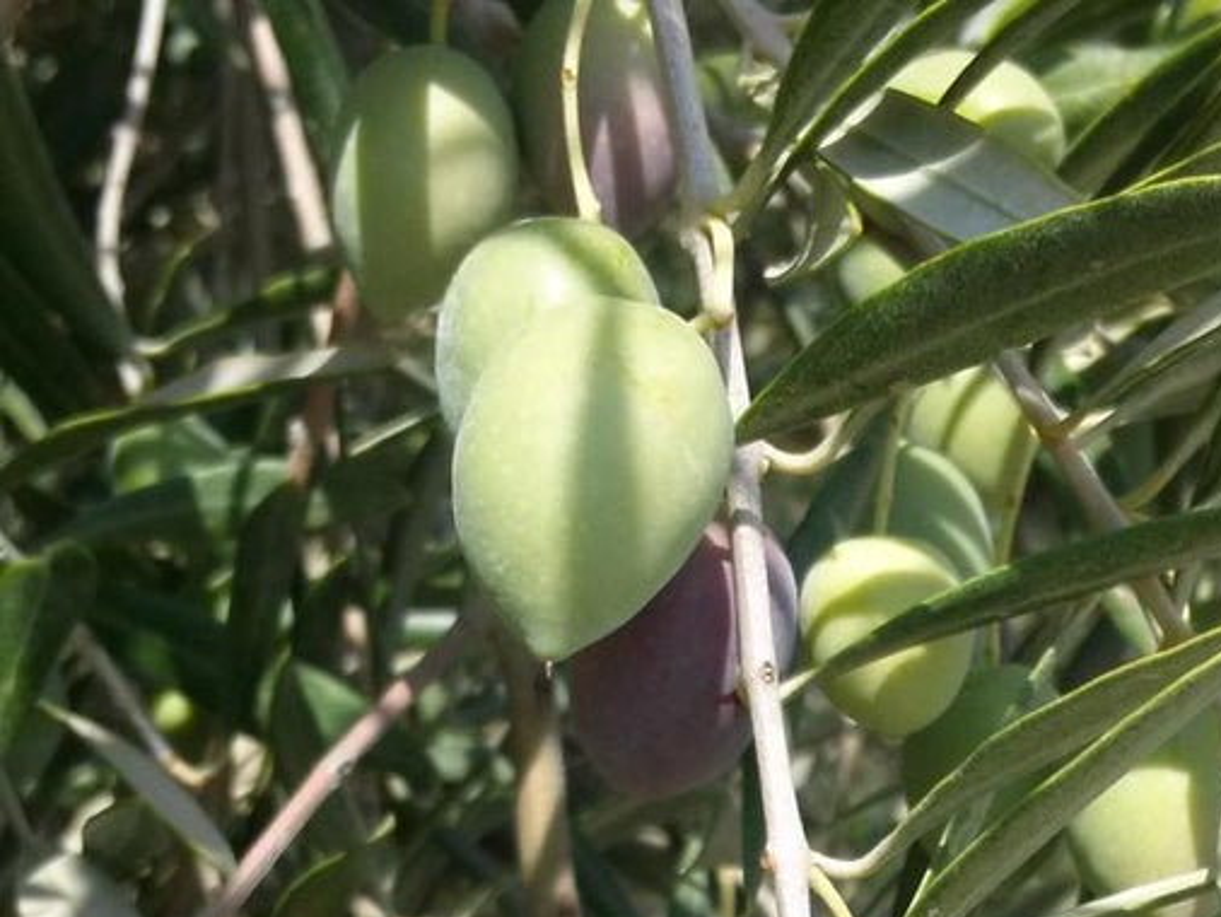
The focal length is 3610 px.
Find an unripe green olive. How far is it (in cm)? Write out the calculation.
Pixel: (587, 466)
Edges: (529, 645), (645, 307)
Size in the image = sqrt((645 - 529)^2 + (645 - 307)^2) = 357 px
Physical size ≈ 2.7 cm
Distance from the camera = focal length * physical size / size in the image = 3610 * 2.7 / 357 = 27.3 cm
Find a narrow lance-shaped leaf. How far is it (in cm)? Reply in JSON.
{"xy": [1048, 285], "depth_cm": 28.2}
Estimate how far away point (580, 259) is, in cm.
29.5
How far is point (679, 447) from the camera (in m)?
0.275
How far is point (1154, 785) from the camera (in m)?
0.311
